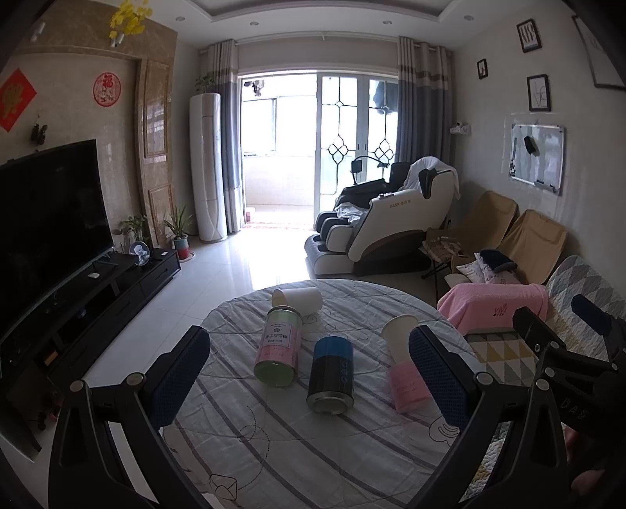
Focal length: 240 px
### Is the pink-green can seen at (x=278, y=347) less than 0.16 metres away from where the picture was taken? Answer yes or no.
no

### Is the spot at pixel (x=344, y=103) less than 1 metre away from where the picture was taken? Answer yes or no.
no

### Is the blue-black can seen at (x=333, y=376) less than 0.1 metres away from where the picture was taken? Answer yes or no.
no

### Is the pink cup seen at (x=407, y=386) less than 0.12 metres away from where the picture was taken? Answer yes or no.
no

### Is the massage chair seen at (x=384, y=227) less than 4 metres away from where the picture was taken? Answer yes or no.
yes

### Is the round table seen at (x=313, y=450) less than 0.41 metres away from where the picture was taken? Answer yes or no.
yes

